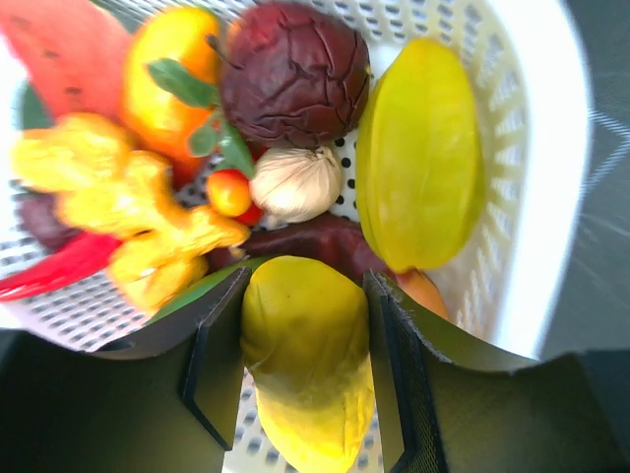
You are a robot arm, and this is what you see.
How much is the distance from the point at [548, 54] to the point at [469, 213] (m)?
~0.063 meters
Would you say the point at [511, 325] sits under 0.05 meters away from the camera? (yes/no)
No
Would you say the point at [469, 213] is behind the point at [445, 301], depth-wise, from the camera's view? (yes/no)
No
the point at [190, 210] further from lens than the point at [285, 273]
(yes/no)
Yes
how far is it the point at [511, 325] to the point at [411, 362]
I need it in m.
~0.047 meters
Distance of the point at [548, 54] from the lens (m)?
~0.097 meters
How far is it from the point at [285, 273] over to the point at [445, 301] (m)?
~0.100 meters
